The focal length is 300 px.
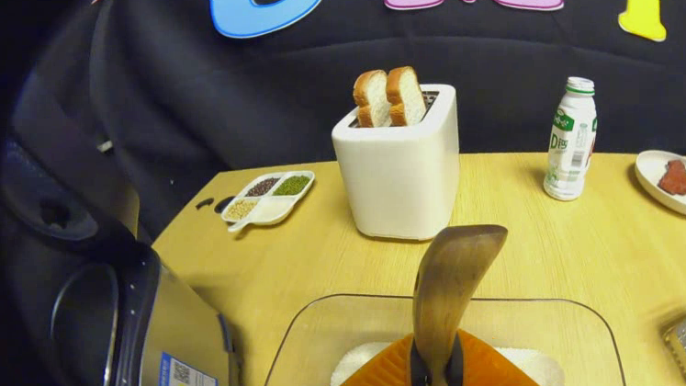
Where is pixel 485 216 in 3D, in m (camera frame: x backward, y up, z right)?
(-0.364, -0.036, 0.191)

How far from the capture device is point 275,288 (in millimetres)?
359

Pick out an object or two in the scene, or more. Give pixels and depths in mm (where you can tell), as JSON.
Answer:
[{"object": "bottle", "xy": [569, 140], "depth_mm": 291}, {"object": "plate", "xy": [654, 176]}, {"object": "smooth wooden spoon", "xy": [447, 287], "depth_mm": 95}]

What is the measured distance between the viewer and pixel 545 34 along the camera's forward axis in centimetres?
41.3

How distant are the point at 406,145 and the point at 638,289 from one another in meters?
0.32

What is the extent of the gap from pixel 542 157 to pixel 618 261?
0.968 ft

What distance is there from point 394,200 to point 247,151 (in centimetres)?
47.3

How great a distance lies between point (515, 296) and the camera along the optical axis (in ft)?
0.80

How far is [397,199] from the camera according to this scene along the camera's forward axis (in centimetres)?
33.0

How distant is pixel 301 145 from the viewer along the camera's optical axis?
2.221 ft

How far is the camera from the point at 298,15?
49.7 cm

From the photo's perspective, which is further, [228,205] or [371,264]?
[228,205]

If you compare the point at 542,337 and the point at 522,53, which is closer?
the point at 542,337

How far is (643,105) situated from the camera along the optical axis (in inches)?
15.76

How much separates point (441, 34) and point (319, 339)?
605 mm

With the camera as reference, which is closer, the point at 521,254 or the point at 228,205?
the point at 521,254

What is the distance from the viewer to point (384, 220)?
35.9 cm

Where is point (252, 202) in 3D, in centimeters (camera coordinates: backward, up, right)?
(-53.3, -1.8, -17.2)
